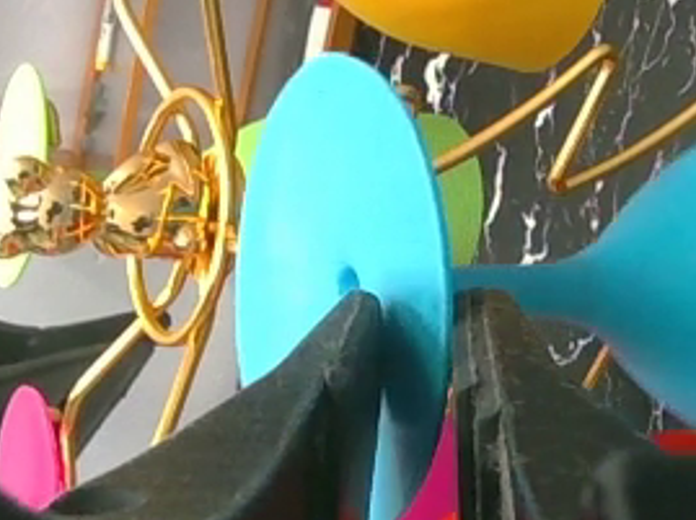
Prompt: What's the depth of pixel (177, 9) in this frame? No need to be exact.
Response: Roughly 87 cm

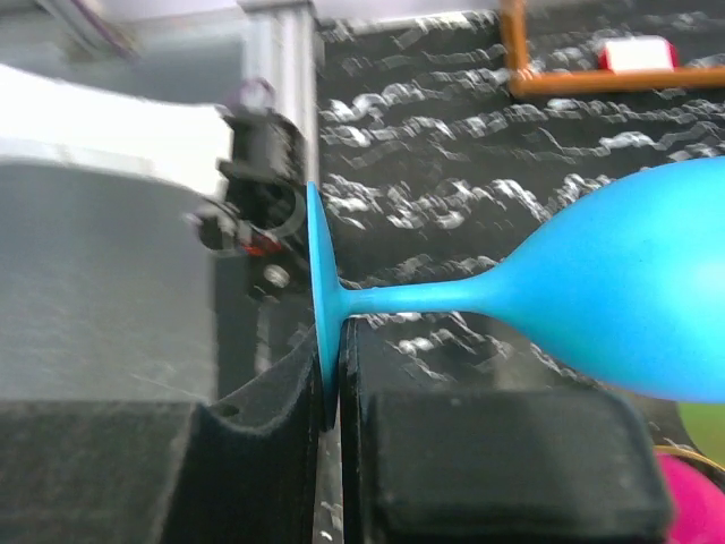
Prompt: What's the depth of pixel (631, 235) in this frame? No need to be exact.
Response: Roughly 12 cm

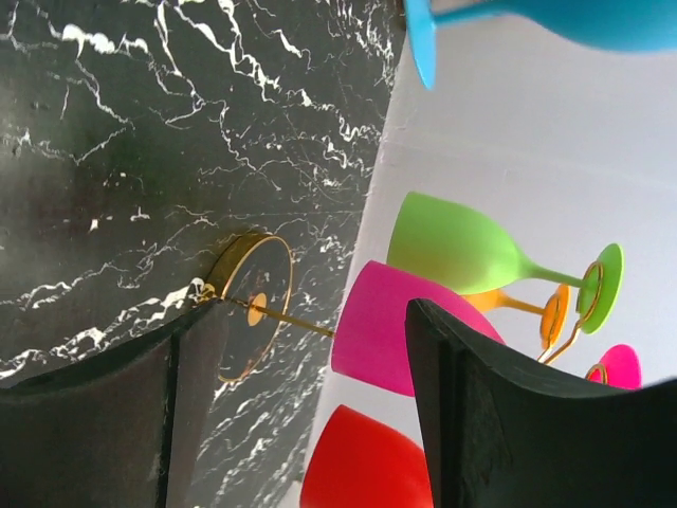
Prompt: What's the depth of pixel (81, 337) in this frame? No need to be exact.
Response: Roughly 25 cm

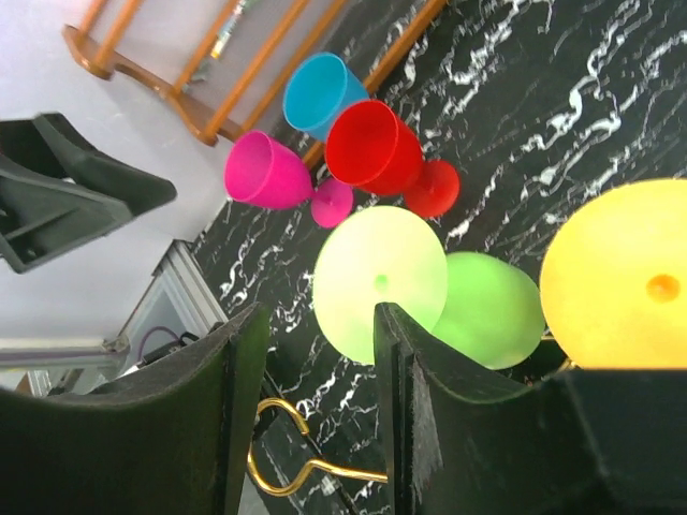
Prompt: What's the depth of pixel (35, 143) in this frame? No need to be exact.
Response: Roughly 31 cm

